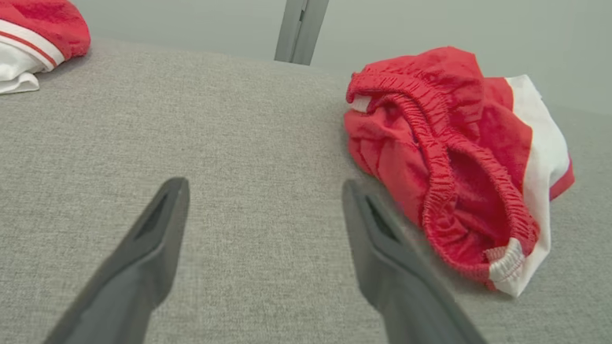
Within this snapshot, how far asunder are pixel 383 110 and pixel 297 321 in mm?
158

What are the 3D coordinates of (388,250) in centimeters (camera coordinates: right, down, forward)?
(1.7, 1.7, 8.4)

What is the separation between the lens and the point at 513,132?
0.262 metres

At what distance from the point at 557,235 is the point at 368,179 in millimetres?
141

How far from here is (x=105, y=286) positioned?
0.223 feet

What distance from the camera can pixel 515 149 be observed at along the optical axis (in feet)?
0.852

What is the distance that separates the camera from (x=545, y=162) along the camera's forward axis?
0.251m

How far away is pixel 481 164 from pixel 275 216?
0.131m

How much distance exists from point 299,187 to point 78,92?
190 mm

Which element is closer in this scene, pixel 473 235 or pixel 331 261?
pixel 331 261

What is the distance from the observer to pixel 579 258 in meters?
0.283

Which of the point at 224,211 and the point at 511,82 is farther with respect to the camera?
the point at 511,82

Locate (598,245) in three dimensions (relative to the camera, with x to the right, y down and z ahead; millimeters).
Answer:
(212, 53, 301)

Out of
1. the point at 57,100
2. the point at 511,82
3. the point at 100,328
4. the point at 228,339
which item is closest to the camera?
the point at 100,328

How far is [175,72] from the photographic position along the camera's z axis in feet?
1.142

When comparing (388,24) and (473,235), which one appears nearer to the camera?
(473,235)

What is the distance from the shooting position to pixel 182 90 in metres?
0.320

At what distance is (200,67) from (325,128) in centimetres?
14.8

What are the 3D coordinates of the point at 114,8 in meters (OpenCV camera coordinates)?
(-0.329, -0.285, 0.619)

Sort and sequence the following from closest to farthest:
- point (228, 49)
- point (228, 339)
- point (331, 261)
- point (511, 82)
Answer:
point (228, 339), point (331, 261), point (511, 82), point (228, 49)

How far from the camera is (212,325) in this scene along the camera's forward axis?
17.3cm

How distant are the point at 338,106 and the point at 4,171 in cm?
27.4

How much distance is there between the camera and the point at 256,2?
0.674 m
